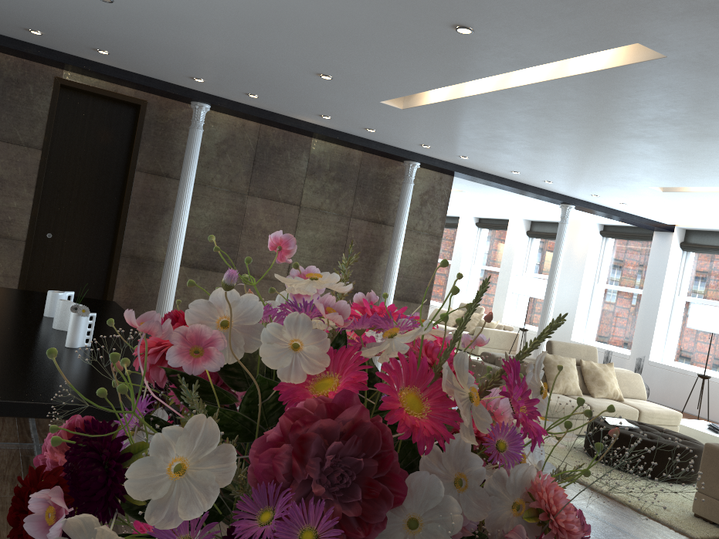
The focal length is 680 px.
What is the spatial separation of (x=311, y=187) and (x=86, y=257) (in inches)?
114

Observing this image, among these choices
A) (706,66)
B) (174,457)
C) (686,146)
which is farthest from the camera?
(686,146)

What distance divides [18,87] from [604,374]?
725 cm

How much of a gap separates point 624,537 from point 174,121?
629 cm

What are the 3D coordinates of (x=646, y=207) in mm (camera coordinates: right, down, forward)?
(4242, -917, 10150)

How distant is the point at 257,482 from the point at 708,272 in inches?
490

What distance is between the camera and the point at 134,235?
311 inches

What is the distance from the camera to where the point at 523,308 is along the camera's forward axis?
15053 millimetres

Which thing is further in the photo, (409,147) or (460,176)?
(460,176)

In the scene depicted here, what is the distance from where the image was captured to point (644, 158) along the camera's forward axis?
22.8 feet

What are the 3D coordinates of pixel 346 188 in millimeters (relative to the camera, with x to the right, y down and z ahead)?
(-175, -1077, 9146)

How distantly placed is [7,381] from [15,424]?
200 cm

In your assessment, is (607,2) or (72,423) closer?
(72,423)

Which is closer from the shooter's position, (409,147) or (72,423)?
(72,423)

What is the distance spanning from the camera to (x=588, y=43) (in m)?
4.14

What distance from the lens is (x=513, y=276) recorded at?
49.5 feet

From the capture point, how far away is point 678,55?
161 inches

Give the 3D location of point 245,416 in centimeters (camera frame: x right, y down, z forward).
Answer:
(-9, 11, 53)

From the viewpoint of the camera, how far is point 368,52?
16.8 feet

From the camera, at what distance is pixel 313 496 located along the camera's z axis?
446mm

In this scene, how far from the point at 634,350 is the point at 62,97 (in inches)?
387

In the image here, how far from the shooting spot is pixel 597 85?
490 cm

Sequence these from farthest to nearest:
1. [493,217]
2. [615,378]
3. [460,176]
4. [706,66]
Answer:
[493,217]
[460,176]
[615,378]
[706,66]
